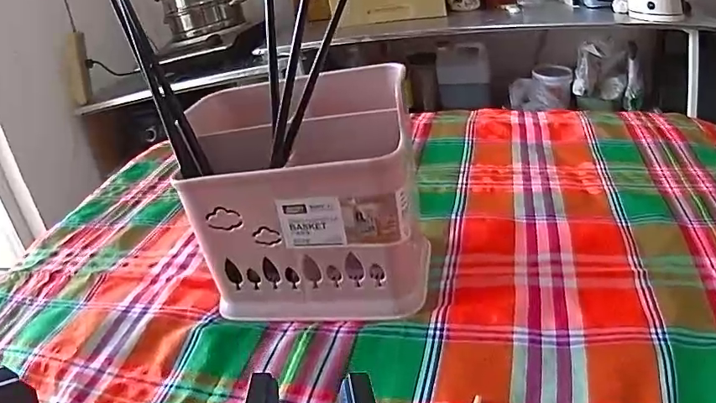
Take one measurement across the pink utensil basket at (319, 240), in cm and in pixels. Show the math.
Actual span ≈ 14.2 cm
Edge pixels: (190, 220), (414, 187)
Span in pixels = √((414 - 190)² + (220 - 187)²) = 226 px
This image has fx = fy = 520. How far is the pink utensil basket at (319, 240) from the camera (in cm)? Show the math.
Distance = focal length · actual span / span in pixels = 520 · 14.2 / 226 = 32.7 cm
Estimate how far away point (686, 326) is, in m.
0.244
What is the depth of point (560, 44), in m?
1.332
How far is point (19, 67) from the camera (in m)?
1.260
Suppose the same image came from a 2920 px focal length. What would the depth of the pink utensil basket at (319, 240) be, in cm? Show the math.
Distance = focal length · actual span / span in pixels = 2920 · 14.2 / 226 = 183.5 cm
